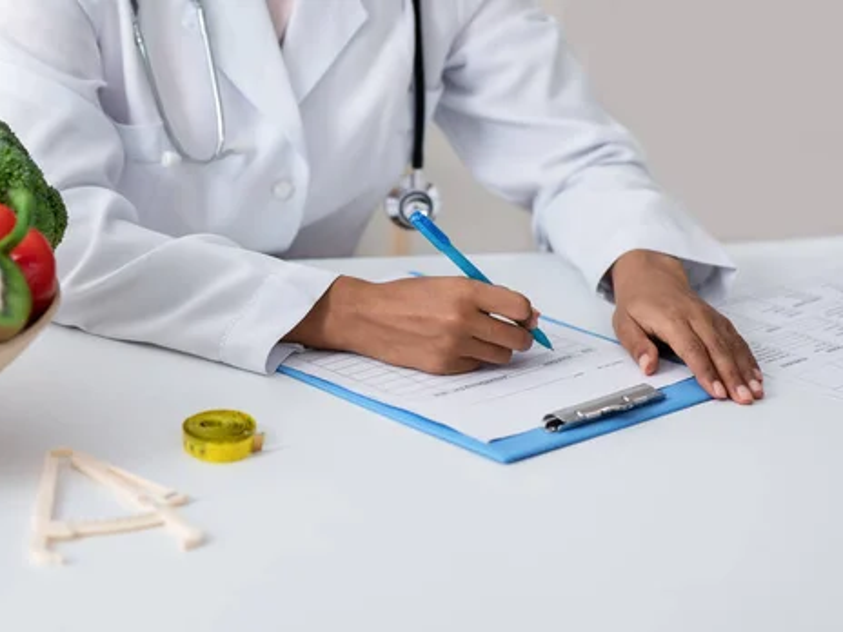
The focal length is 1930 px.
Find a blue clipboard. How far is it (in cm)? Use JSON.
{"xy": [533, 436], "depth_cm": 133.4}
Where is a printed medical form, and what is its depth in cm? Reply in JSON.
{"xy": [496, 385], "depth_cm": 143.9}
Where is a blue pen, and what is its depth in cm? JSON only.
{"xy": [460, 260], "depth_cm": 158.5}
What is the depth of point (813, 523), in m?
1.238
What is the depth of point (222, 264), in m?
1.551
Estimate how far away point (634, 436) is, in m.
1.358
